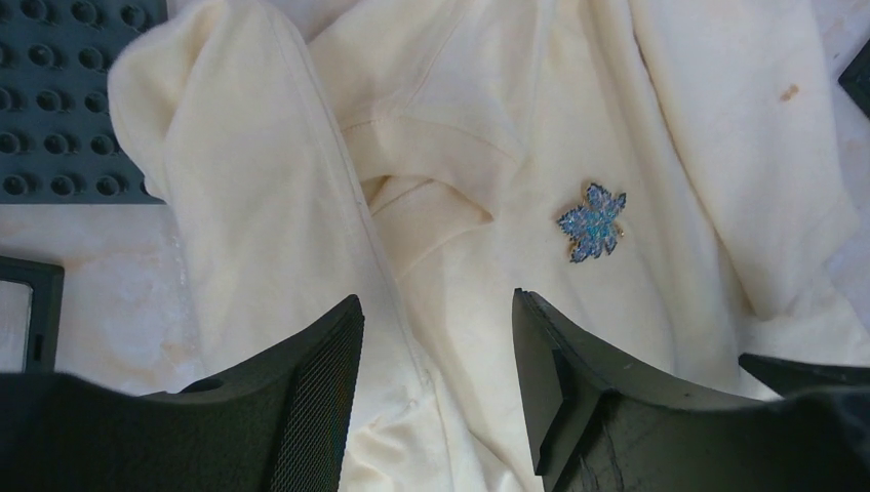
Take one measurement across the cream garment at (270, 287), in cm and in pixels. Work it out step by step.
Actual size ≈ 8.0 cm
Edges: (199, 322), (376, 237)
Size in the image = √((376 - 199)² + (322 - 237)²) = 196 px
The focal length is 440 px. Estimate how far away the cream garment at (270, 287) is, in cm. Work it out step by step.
Distance from the camera = focal length · actual size / size in the image = 440 · 8.0 / 196 = 18.0 cm
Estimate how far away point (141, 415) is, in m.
0.044
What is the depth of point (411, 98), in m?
0.204
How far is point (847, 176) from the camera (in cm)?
25.7
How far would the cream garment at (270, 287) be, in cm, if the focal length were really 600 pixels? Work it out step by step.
Distance from the camera = focal length · actual size / size in the image = 600 · 8.0 / 196 = 24.5 cm
